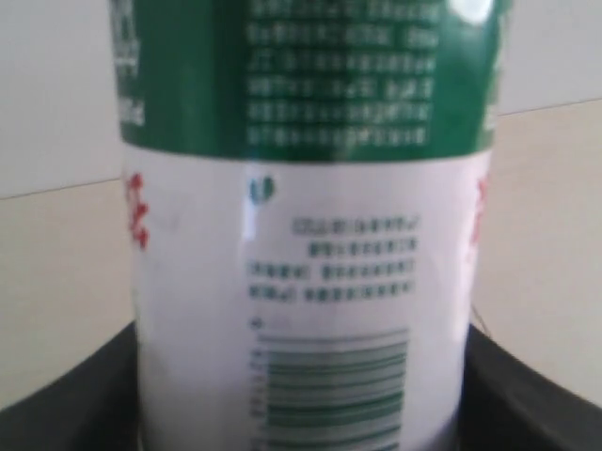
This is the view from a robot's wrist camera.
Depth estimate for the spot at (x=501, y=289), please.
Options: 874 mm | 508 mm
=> 508 mm
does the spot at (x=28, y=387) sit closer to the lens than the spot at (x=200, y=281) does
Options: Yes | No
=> No
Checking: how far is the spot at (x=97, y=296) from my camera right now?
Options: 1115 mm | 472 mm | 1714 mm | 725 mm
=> 472 mm
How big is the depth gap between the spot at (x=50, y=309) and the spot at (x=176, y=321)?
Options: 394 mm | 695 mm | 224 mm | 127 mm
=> 394 mm
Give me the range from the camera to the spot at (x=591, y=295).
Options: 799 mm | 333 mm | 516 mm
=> 516 mm
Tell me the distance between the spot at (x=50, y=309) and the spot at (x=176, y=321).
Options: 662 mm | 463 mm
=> 463 mm
